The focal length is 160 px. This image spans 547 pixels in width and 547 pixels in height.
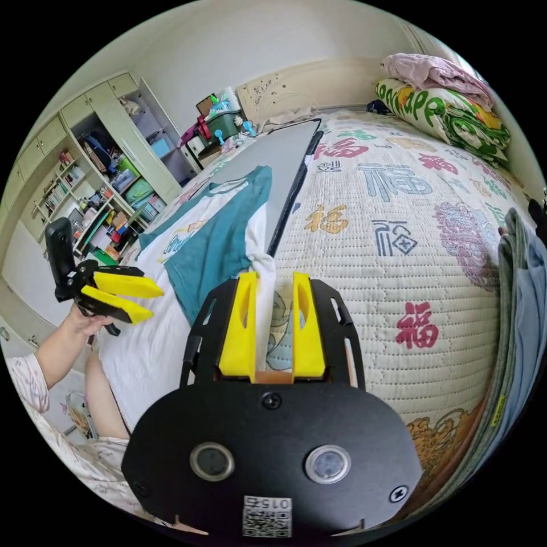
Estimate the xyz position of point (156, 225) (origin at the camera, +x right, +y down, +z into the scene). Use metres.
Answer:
(-0.794, -0.359, 0.895)

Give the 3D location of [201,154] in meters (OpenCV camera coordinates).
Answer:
(-1.254, -2.146, 2.146)

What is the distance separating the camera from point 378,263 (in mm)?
238

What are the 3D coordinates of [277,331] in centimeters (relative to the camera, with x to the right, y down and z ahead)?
(0.6, 8.2, 24.4)

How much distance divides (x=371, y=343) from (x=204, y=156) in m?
3.12

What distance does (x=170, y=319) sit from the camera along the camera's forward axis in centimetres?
31.2

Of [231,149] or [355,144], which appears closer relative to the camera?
[355,144]

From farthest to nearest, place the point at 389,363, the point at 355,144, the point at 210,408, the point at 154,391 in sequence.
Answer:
the point at 355,144
the point at 154,391
the point at 389,363
the point at 210,408

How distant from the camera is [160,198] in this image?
2.85 m

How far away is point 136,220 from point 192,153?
1.70 metres

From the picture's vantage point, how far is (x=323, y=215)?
0.34 m

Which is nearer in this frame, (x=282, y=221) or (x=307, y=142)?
(x=282, y=221)

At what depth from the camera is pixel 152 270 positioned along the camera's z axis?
0.48 m

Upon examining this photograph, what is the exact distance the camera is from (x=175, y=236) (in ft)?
1.83

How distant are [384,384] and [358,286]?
0.494ft

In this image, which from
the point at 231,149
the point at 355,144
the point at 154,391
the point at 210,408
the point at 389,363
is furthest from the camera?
the point at 231,149

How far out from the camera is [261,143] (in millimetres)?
1064

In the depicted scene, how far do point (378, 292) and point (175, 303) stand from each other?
408 millimetres

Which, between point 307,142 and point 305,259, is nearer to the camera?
point 305,259

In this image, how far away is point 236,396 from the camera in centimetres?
4.7

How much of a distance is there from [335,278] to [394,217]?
7.73 inches

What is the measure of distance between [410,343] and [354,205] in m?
0.30

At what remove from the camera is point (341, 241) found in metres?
0.29
